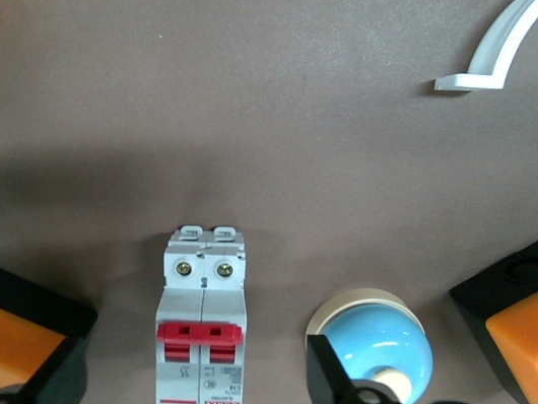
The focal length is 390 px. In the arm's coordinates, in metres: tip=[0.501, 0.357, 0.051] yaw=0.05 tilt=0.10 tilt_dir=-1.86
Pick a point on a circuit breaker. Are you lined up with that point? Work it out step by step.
Circuit breaker: at (203, 319)
Where the gripper would land: (195, 344)
Offset right in the image ≈ 0.004 m
Offset up in the image ≈ 0.017 m
Image right, in the arm's axes = (cos(yaw), sin(yaw)) = (cos(0.05), sin(0.05)) = (0.999, 0.050)
Image up, in the arm's axes = (-sin(yaw), cos(yaw)) = (-0.050, 0.999)
Move = offset right × image right + offset up × image up = 0.004 × (0.999, 0.050) + 0.017 × (-0.050, 0.999) = (0.003, 0.017) m
Target = tip + move = (0.501, 0.357) + (0.003, 0.017) = (0.504, 0.374) m
Distance to move = √(0.003² + 0.017²) = 0.017 m
Lined up (within 0.02 m)? 0.017 < 0.02, so yes
